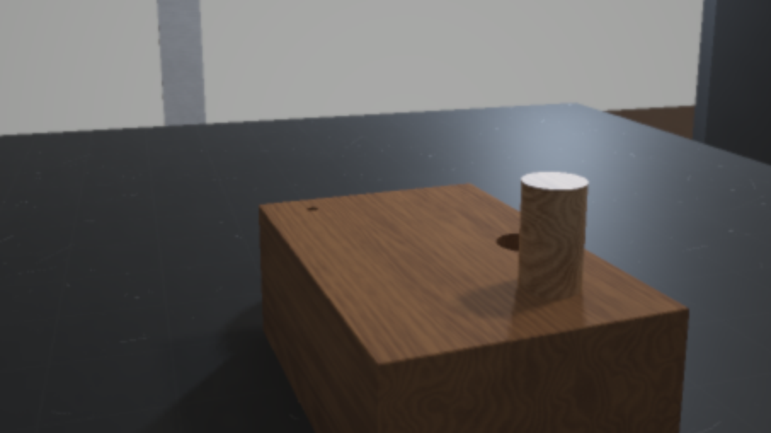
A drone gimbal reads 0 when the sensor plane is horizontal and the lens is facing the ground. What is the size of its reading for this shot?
72°
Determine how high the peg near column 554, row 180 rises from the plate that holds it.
4 cm
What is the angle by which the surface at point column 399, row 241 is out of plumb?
90°
